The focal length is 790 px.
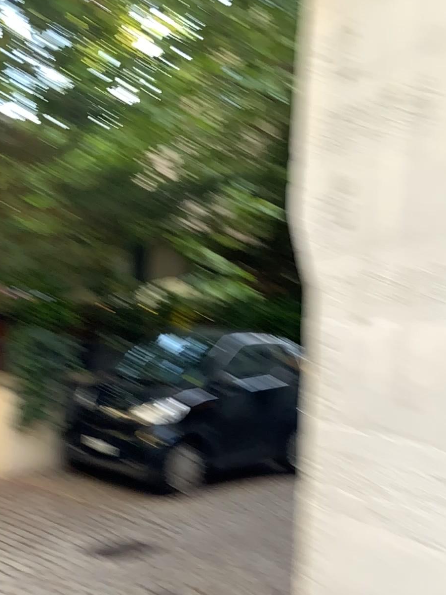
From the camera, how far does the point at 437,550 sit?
7.25ft

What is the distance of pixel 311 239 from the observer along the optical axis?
276cm

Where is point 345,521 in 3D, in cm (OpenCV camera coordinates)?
(40, 72, 254)

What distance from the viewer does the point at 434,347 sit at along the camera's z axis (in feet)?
7.47

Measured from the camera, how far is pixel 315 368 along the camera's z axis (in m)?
2.70

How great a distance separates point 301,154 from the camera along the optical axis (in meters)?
2.88

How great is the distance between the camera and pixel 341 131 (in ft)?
8.85

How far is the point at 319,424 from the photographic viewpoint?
8.76 feet

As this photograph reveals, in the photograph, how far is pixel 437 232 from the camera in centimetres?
230

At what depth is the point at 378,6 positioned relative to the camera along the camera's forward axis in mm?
2581

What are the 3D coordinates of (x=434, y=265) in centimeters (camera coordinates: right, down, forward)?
(61, -9, 230)

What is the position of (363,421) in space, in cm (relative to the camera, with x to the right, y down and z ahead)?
(45, 39, 250)
